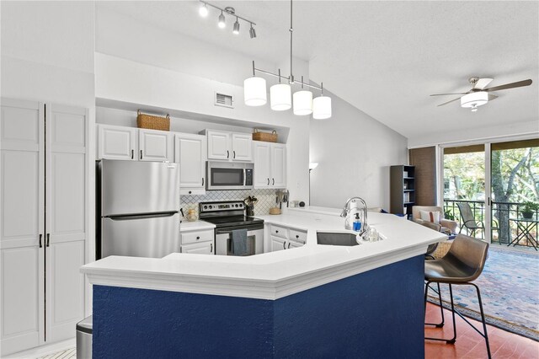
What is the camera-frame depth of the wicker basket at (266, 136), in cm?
428.5
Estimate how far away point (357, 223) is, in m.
2.479
